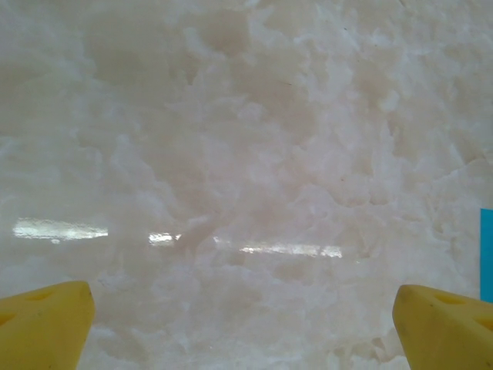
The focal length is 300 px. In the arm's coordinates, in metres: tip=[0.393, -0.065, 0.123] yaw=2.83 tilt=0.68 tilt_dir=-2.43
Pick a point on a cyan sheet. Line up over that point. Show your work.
Cyan sheet: at (487, 254)
Where the gripper would land: (177, 258)
Gap right in the picture: about 0.299 m
Gap up in the picture: about -0.007 m
Picture right, in the arm's axes = (cos(yaw), sin(yaw)) = (cos(2.83), sin(2.83)) = (-0.952, 0.307)
Picture up, in the arm's axes = (-sin(yaw), cos(yaw)) = (-0.307, -0.952)
Move = gap right * picture right + gap up * picture up = 0.299 * (-0.952, 0.307) + (-0.007) * (-0.307, -0.952) = (-0.282, 0.098) m
New position = tip + move = (0.393, -0.065) + (-0.282, 0.098) = (0.111, 0.033) m
Distance to move = sqrt((-0.282)^2 + 0.098^2) = 0.299 m
Already lined up (within 0.02 m)? 0.299 >= 0.02, so no
